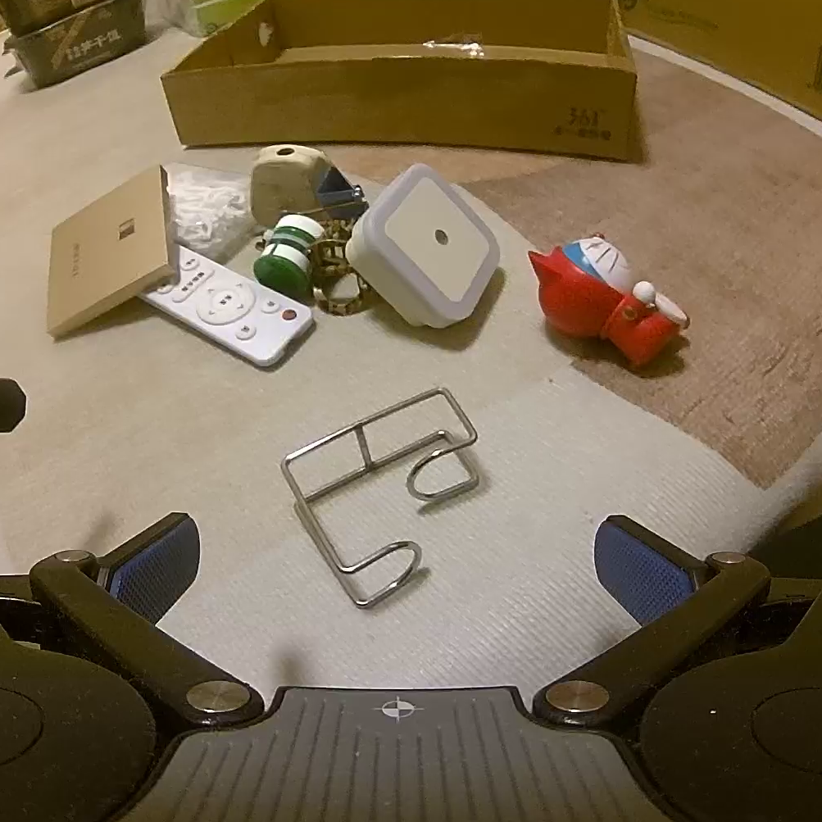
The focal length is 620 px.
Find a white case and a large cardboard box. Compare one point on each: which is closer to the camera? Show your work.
White case: at (423, 247), depth ≈ 26.9 cm
Large cardboard box: at (450, 66), depth ≈ 35.2 cm
Comparison: 26.9 < 35.2
Answer: white case
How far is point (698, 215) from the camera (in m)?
0.34
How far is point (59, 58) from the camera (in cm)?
63.2
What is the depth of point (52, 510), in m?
0.24
